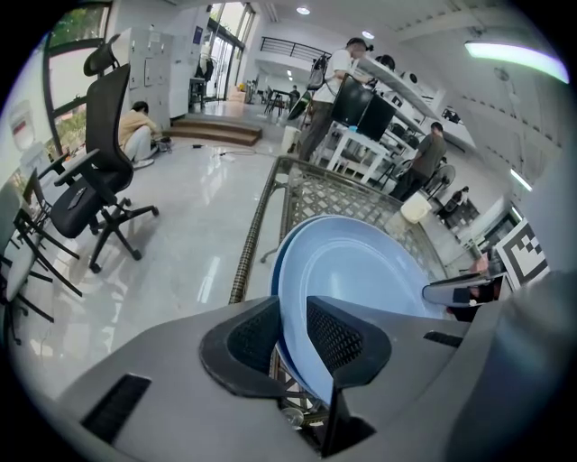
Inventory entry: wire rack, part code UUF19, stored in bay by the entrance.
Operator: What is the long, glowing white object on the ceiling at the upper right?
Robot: A ceiling light
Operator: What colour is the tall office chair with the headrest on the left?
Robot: Black
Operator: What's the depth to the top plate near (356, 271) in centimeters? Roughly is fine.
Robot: 16 cm
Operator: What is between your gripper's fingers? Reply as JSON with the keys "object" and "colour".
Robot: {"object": "plate", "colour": "light blue"}
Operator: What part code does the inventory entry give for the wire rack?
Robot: The part code for the wire rack is UUF19.
